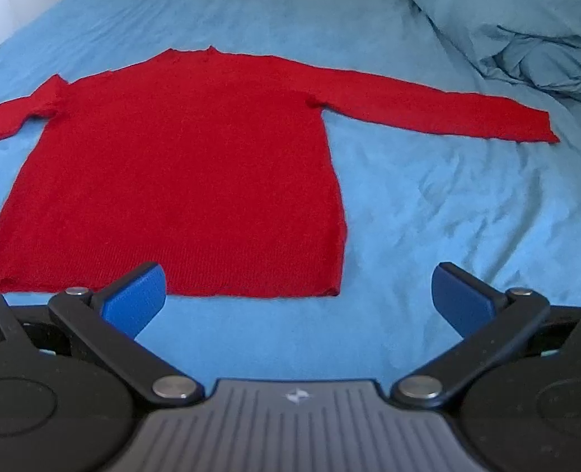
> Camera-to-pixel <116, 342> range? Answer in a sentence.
Seen from the camera, pixel <116, 342> lies at a depth of 0.074 metres.
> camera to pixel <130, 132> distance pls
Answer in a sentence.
The camera's distance to pixel <130, 132> comes out to 0.567 metres.
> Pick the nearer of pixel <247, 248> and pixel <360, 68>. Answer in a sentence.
Out of pixel <247, 248> and pixel <360, 68>, closest to the camera is pixel <247, 248>.
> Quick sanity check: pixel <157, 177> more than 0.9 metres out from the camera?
Nope.
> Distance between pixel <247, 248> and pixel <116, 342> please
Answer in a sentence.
The distance separating pixel <247, 248> and pixel <116, 342> is roughly 0.355 metres.
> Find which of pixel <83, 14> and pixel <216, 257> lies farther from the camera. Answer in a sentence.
Given pixel <83, 14> and pixel <216, 257>, the farther one from the lens is pixel <83, 14>.
